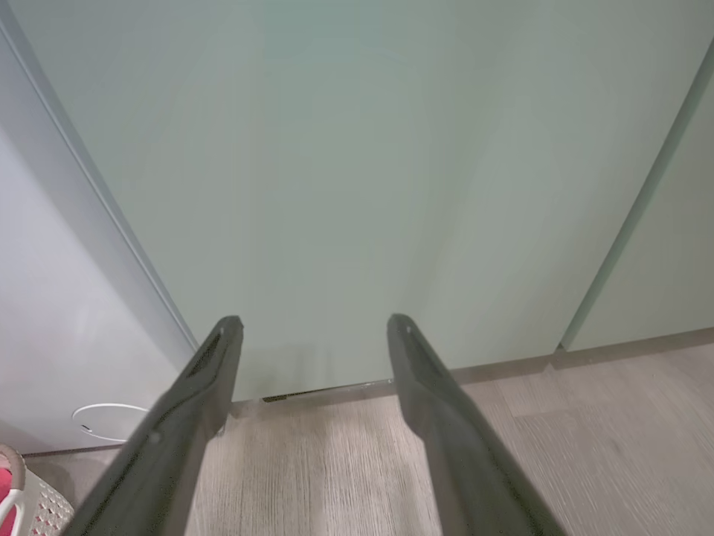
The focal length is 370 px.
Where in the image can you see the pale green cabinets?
(393,149)

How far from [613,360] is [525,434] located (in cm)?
20.0

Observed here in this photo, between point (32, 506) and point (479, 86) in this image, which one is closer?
point (479, 86)

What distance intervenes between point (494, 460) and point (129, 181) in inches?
10.61

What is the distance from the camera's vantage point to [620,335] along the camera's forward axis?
482 mm

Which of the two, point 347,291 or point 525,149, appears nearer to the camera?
point 525,149

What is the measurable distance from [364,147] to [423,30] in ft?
0.239

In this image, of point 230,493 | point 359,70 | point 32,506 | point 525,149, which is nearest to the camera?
point 359,70

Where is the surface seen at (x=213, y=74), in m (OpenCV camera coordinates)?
(-0.084, -0.113, 0.212)

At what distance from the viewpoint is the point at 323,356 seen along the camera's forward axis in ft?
1.339

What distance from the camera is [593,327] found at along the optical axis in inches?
18.12

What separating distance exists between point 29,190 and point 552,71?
0.347 meters

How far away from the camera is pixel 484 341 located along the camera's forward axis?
44.0 cm

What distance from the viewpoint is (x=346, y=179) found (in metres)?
0.273

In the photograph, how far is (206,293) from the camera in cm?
31.7

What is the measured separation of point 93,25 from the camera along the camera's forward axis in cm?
18.4

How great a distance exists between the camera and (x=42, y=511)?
0.332 meters

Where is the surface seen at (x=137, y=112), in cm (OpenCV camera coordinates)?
(-13.4, -9.6, 21.6)
